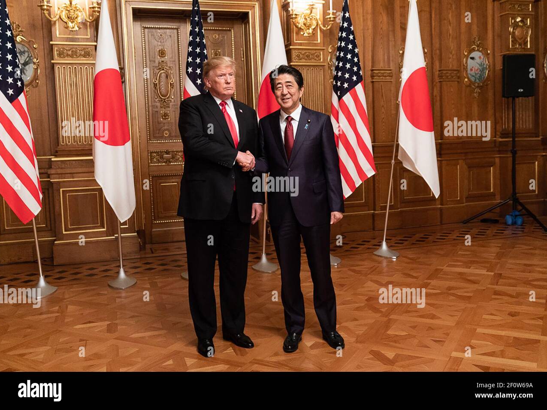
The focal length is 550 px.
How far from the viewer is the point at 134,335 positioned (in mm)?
3689

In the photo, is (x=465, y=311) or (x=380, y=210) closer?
(x=465, y=311)

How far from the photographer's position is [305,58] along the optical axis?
22.1 ft

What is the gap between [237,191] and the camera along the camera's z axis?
3.27 m

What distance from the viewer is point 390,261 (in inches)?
225

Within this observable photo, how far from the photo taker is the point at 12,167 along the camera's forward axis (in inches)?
184

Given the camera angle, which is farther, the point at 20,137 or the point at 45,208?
the point at 45,208

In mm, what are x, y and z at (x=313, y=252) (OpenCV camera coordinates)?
(248, 292, 3360)

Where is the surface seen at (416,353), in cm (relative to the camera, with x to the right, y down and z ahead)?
(85, 88, 322)

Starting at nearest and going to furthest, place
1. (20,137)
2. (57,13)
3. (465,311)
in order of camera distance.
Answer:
1. (465,311)
2. (20,137)
3. (57,13)

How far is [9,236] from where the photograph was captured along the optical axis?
19.8 feet

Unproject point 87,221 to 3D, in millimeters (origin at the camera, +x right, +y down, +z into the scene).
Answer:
(-2027, 175, 5953)

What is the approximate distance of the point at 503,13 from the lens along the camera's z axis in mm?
7793

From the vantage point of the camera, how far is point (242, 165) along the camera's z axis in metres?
3.16

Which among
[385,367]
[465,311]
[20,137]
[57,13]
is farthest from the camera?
[57,13]

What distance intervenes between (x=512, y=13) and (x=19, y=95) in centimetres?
667

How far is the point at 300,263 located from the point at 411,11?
3.75 m

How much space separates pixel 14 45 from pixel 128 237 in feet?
7.81

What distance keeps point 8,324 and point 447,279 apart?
11.8ft

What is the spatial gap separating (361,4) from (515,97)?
2.46 meters

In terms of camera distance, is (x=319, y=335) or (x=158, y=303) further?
(x=158, y=303)

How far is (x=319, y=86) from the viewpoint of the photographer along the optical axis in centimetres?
684

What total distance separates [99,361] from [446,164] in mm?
5889
